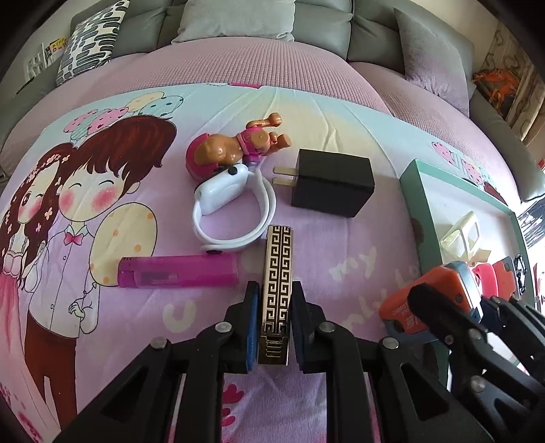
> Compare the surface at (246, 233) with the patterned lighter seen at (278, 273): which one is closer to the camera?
the patterned lighter seen at (278, 273)
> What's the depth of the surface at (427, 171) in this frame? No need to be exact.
approx. 6 inches
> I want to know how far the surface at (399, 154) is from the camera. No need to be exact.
approx. 8 inches
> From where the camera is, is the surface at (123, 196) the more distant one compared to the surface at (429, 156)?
no
